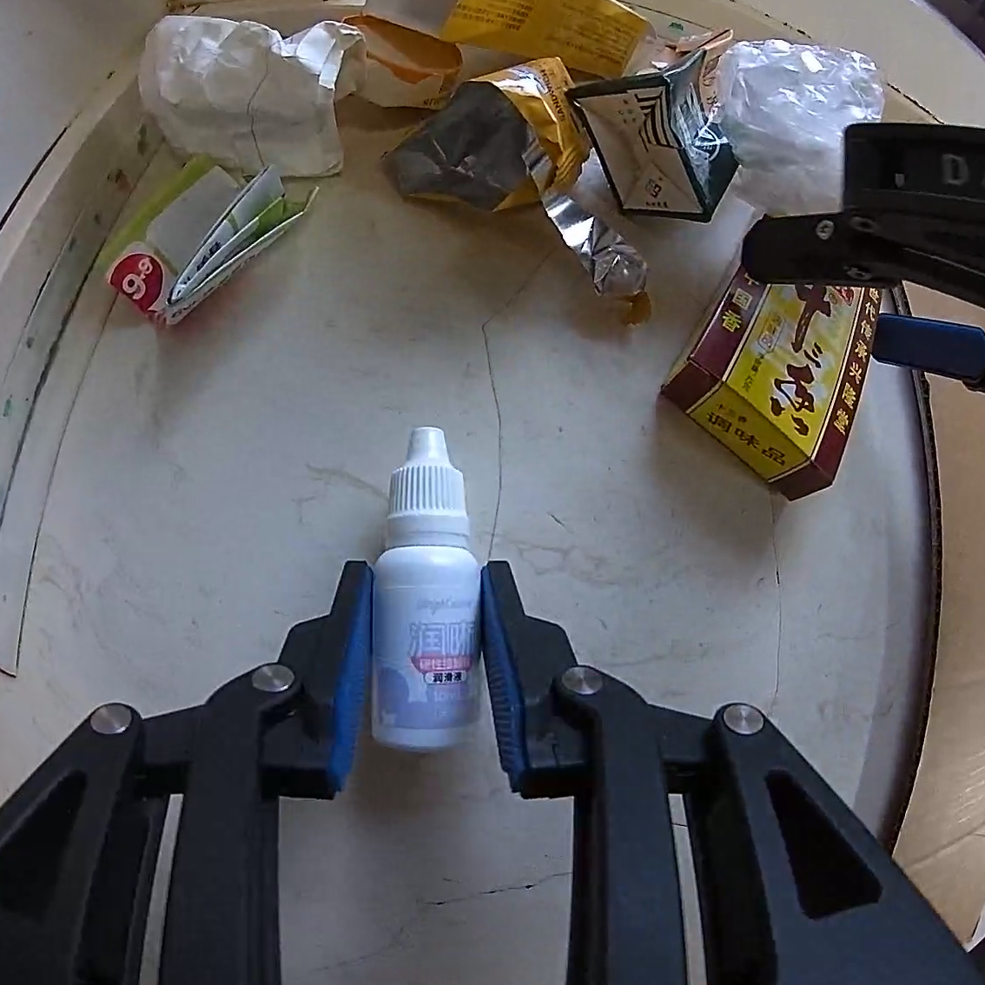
the small white bottle width estimate: 22 mm
the small white bottle camera depth: 102 mm
